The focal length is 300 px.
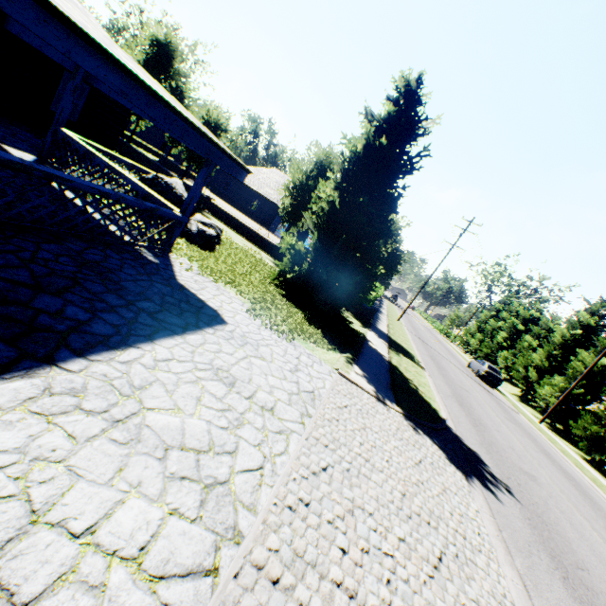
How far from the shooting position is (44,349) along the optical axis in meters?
3.11

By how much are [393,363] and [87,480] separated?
10833 mm

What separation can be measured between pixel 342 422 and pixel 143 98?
6133 millimetres

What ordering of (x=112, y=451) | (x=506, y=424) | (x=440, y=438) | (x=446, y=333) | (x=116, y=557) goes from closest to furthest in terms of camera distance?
(x=116, y=557), (x=112, y=451), (x=440, y=438), (x=506, y=424), (x=446, y=333)

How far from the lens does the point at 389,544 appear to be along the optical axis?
11.1 ft

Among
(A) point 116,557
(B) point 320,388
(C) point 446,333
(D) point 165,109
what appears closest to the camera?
(A) point 116,557

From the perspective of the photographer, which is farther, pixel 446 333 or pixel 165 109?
pixel 446 333

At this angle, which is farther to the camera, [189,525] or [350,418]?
[350,418]

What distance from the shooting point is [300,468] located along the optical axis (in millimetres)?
3738

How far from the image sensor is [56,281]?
4.21 meters

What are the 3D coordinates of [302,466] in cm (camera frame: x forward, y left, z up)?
(379, 1, -204)

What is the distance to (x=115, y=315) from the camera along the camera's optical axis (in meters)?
4.31

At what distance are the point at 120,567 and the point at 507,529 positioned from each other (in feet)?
20.6

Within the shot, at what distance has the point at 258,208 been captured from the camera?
133 feet

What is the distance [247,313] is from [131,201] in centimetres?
341

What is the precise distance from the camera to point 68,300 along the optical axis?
13.1ft

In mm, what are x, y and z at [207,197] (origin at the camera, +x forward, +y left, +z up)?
(20203, 6345, 7040)

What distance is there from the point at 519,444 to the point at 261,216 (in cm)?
3606

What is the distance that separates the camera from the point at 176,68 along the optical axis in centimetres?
2181

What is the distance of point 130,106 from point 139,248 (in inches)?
186

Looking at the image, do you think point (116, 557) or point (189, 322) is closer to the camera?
point (116, 557)

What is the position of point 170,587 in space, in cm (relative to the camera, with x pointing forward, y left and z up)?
(202, 88, -190)

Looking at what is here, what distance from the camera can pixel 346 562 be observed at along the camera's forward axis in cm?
290
